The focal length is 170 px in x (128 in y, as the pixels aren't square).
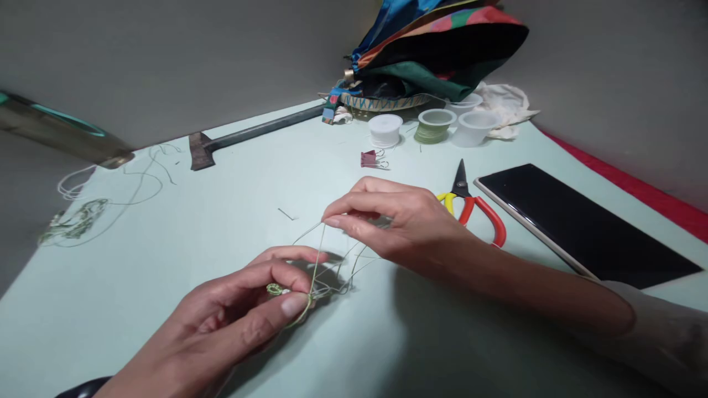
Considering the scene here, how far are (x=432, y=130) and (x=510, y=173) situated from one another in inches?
4.84

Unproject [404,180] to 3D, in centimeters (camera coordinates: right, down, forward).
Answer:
(8.0, -3.3, 23.6)

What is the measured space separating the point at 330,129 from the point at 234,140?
186mm

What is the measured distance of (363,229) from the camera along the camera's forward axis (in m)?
0.128

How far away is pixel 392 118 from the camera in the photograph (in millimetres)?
248

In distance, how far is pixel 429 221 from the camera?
10.5cm

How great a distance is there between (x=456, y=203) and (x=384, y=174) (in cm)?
10.2

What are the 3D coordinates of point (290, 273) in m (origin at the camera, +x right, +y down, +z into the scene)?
(-0.038, 0.068, 0.120)

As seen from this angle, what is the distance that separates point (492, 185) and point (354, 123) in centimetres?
25.4

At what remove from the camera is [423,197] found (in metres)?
0.108

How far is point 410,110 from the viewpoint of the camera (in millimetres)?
297

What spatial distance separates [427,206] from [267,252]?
0.136 m

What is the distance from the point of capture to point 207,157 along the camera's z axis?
32.1 centimetres

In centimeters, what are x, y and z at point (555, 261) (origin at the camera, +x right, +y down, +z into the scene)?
(19.7, 7.9, 16.4)

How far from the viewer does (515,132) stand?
0.248 metres

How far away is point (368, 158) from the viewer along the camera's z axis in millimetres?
239

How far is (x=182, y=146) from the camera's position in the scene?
1.218 ft
